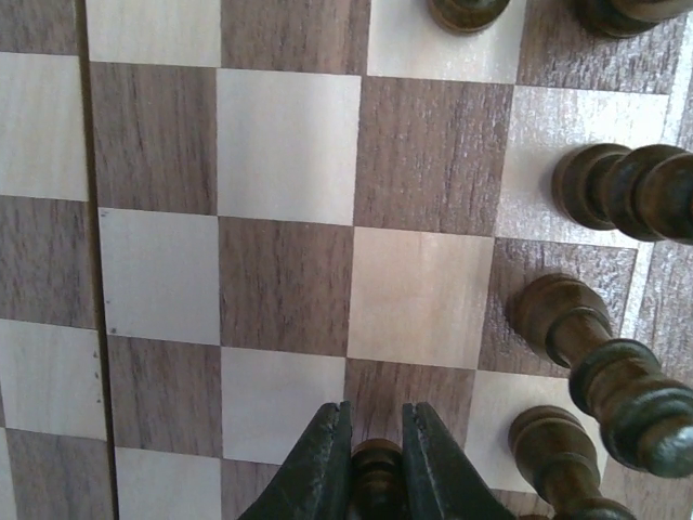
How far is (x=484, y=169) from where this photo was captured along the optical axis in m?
0.095

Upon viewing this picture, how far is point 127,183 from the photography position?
4.15 inches

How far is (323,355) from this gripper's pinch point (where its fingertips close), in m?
0.022

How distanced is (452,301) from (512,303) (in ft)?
0.043

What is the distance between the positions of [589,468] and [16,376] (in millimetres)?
136

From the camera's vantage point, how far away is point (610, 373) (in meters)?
0.065

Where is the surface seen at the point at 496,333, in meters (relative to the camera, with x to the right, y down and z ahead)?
(0.033, 0.016, 0.103)

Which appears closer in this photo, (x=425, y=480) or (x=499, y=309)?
(x=425, y=480)

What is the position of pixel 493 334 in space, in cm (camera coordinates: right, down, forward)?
(3.3, 1.6, 10.3)

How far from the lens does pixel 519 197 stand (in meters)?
0.096

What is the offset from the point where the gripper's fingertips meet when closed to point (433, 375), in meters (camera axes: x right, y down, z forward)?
(0.014, -0.008, 0.012)

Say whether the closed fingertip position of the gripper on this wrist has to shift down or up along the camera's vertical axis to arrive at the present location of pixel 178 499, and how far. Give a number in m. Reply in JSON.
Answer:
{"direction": "down", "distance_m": 0.029}

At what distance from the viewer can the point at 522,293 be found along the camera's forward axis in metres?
0.100

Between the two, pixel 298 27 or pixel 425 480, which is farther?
pixel 298 27

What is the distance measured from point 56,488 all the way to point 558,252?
0.141 m

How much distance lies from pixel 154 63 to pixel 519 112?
7.6 cm

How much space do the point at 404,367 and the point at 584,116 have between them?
65mm

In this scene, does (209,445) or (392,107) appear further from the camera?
(209,445)

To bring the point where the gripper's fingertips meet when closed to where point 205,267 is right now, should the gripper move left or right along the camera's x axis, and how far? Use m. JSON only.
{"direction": "left", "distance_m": 0.038}

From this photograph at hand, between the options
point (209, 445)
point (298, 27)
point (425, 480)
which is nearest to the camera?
point (425, 480)

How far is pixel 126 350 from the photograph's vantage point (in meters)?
0.115

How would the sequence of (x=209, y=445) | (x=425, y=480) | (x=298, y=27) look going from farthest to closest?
(x=209, y=445) → (x=298, y=27) → (x=425, y=480)

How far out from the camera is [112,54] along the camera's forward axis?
0.326 ft

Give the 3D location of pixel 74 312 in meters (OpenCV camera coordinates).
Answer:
(-0.065, 0.013, 0.115)

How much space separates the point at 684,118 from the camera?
0.088 meters

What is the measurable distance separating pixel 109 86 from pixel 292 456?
8.4 centimetres

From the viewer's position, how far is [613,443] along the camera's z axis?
0.194 ft
